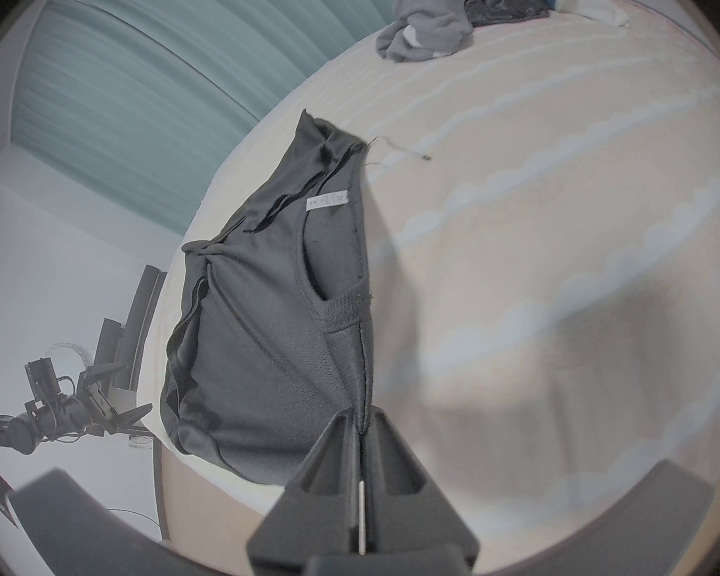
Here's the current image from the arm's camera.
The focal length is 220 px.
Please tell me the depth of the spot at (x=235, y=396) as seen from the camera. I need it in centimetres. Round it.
16
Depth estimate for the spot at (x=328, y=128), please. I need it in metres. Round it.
0.23
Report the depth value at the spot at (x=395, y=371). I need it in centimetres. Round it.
10
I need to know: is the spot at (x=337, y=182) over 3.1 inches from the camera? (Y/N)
Y
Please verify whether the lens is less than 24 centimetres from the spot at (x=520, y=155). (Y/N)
Y
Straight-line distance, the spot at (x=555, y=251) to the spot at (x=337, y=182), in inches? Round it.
7
